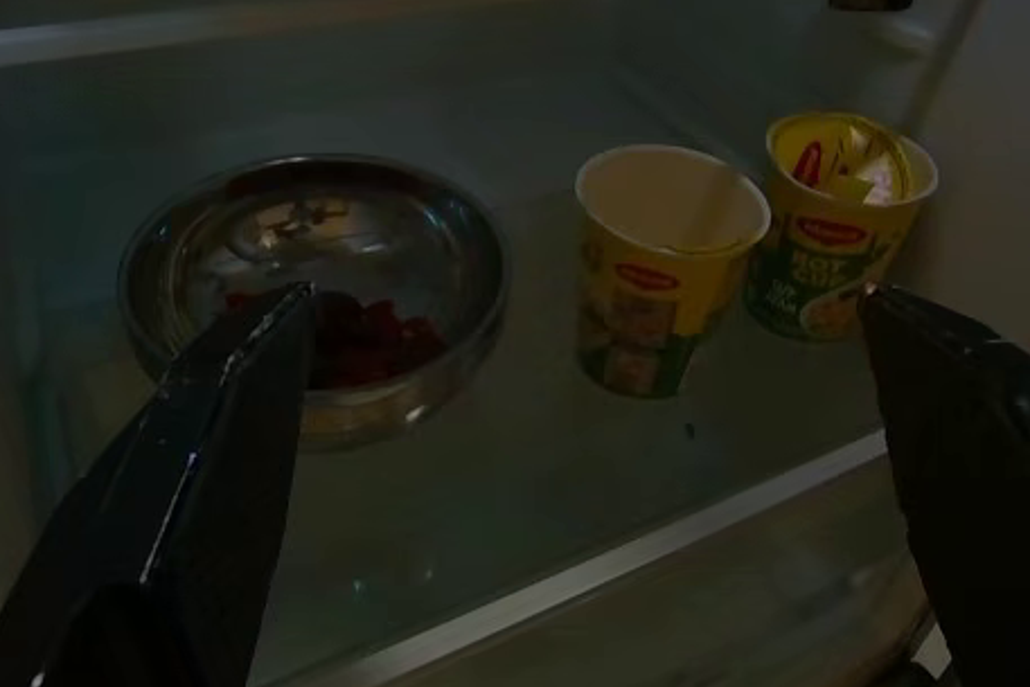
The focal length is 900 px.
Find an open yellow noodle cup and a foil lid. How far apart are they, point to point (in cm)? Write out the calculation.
Open yellow noodle cup: pixel (668, 260), depth: about 37.5 cm
Foil lid: pixel (839, 161), depth: about 46.1 cm
Gap in the image plane: about 11.2 cm
Depth gap = 46.1 - 37.5 = 8.6 cm
Straight-line distance = sqrt(gap in the image plane^2 + depth gap^2) = sqrt(11.2^2 + 8.6^2) = 14.1 cm
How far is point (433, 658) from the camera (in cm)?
30.4
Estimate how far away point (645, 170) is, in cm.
43.3
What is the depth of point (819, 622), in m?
0.505
